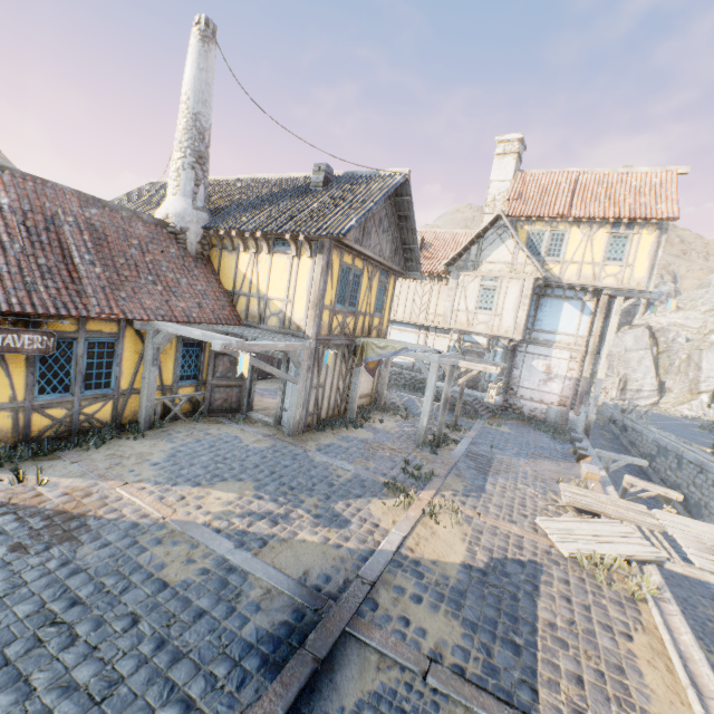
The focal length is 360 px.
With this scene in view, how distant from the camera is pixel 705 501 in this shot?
15.5 metres

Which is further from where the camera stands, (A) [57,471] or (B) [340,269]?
(B) [340,269]

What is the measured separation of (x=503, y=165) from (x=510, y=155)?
0.56m

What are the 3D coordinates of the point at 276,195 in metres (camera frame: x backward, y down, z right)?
(-12.59, -5.69, -2.85)

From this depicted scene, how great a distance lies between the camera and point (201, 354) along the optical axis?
1089 centimetres

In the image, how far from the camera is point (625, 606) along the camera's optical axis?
571cm

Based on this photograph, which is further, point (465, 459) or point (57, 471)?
point (465, 459)

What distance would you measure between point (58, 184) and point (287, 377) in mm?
7228

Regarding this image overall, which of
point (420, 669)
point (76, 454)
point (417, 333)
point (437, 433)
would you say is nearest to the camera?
point (420, 669)

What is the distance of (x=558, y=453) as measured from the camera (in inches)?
528

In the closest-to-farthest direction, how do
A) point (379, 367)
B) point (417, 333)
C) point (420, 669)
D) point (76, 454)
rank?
point (420, 669) → point (76, 454) → point (379, 367) → point (417, 333)

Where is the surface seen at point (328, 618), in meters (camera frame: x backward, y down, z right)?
(-4.52, 3.31, -0.36)

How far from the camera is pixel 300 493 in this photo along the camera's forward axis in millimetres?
7535

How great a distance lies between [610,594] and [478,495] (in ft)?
10.3

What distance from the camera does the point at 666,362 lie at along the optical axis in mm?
43500

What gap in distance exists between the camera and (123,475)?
23.3 feet

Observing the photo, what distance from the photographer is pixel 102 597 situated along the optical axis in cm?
436

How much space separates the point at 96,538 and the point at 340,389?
27.4 ft

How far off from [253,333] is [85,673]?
25.1 feet

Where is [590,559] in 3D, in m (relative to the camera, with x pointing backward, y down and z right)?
(-6.79, 3.85, 4.45)

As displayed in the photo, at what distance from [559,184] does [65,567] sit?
22.6m

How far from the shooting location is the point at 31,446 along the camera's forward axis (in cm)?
716

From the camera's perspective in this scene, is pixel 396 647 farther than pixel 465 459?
No
